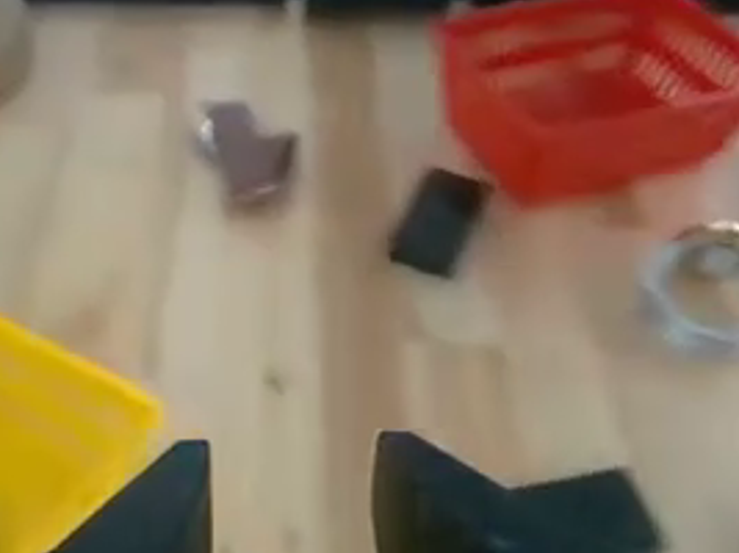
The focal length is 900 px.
the point at (535, 9)-the point at (698, 452) closer to camera: The point at (698, 452).
the point at (557, 443) depth from viewpoint: 38.8cm.
distance the point at (1, 117) to the point at (557, 443): 35.7cm.
front-most of the point at (81, 476), the point at (566, 156): The point at (81, 476).
the point at (1, 117) distance from lens: 50.6cm.
point-to-point distance the point at (698, 452)–the point at (81, 476): 25.3cm.
sensor-to-point at (380, 269) distance: 44.9cm.
